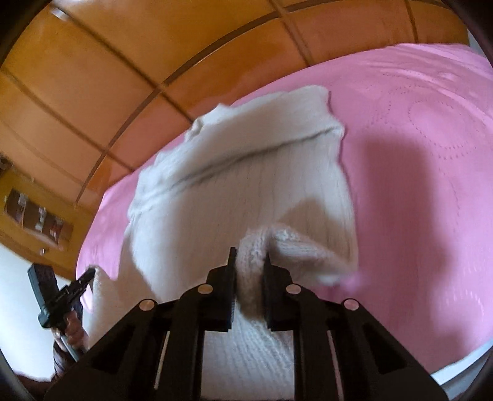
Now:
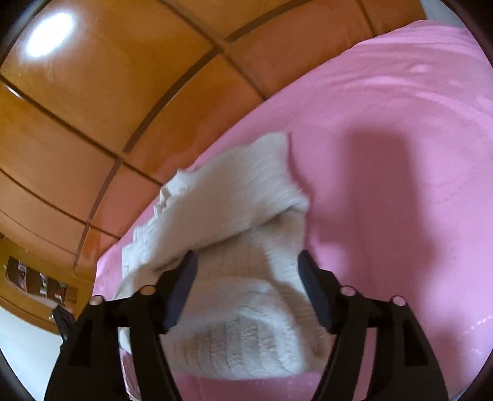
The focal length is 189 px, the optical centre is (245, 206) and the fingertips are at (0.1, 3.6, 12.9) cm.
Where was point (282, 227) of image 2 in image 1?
[321, 145]
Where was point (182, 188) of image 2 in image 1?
[220, 118]
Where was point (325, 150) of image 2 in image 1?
[358, 106]
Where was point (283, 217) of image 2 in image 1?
[322, 137]
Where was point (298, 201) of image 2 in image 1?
[336, 126]
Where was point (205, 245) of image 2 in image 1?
[243, 154]
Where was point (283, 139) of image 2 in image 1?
[325, 91]
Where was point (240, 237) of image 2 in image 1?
[279, 149]
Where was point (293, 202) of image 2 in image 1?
[332, 125]
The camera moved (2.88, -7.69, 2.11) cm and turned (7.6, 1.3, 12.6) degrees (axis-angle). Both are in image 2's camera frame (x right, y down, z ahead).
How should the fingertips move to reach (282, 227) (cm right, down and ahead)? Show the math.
Match in image 1: (321, 145)
Lens distortion: too large to triangulate
Estimated depth ~ 18.7 cm
Right of the camera = (x - centre x) * depth / focal length = (282 - 245) * 18.7 / 189 = 3.7 cm
Down from the camera = (y - centre y) * depth / focal length = (227 - 206) * 18.7 / 189 = 2.1 cm
From the fingertips = (right, down, depth) - fingertips = (3.7, 2.1, 18.7) - (0.1, 3.6, 12.9) = (3.6, -1.5, 5.8) cm
Between the fingers? no
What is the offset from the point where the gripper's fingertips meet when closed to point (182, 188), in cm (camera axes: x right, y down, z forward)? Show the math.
Match in image 1: (220, 118)
Lens distortion: too large to triangulate
Estimated depth ~ 33.6 cm
Right of the camera ~ -11.7 cm
Down from the camera ~ -3.4 cm
From the fingertips = (right, down, depth) - fingertips = (-11.7, -3.4, 33.6) - (0.1, 3.6, 12.9) = (-11.8, -7.0, 20.7) cm
Between the fingers? no
